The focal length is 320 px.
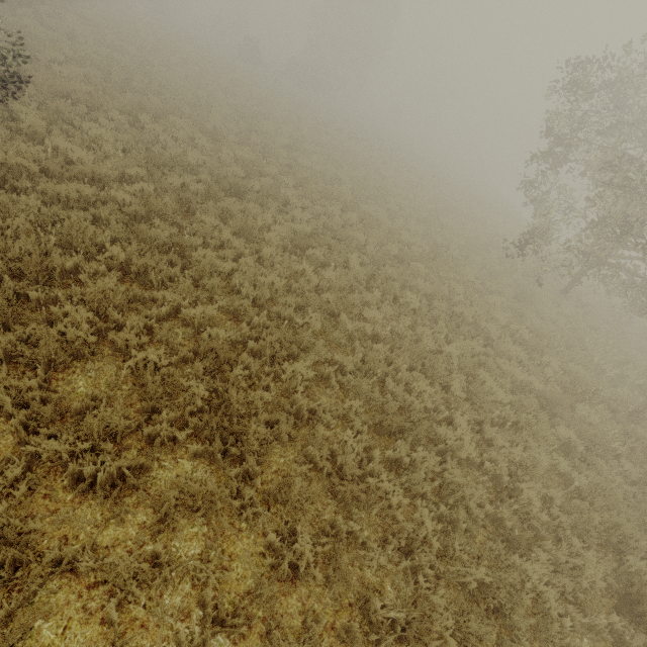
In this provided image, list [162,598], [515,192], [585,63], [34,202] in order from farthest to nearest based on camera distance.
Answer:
[515,192]
[585,63]
[34,202]
[162,598]

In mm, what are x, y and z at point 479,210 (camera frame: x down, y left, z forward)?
(-9424, -13059, 27047)

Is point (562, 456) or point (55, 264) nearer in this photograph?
point (55, 264)

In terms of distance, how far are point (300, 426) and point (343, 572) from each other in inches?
81.8

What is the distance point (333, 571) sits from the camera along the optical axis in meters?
3.86

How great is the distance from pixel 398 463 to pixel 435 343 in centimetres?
417

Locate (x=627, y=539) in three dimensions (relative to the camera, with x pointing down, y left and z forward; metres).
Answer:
(4.07, -5.73, 6.10)

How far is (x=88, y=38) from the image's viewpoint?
16.8m

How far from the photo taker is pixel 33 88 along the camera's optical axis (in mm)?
9898

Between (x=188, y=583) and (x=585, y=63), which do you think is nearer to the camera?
(x=188, y=583)

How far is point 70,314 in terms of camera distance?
197 inches

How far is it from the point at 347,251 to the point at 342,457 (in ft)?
22.9

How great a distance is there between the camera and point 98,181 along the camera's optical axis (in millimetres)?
8141

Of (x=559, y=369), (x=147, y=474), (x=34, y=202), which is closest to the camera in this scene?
(x=147, y=474)

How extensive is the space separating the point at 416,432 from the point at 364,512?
5.30 ft

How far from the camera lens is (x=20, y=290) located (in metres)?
4.84

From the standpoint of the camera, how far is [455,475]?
5.41m

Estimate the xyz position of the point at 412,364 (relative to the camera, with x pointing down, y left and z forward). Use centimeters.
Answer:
(92, -200, 724)

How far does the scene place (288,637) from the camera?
311 cm

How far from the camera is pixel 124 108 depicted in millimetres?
11523

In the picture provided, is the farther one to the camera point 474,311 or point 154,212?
point 474,311
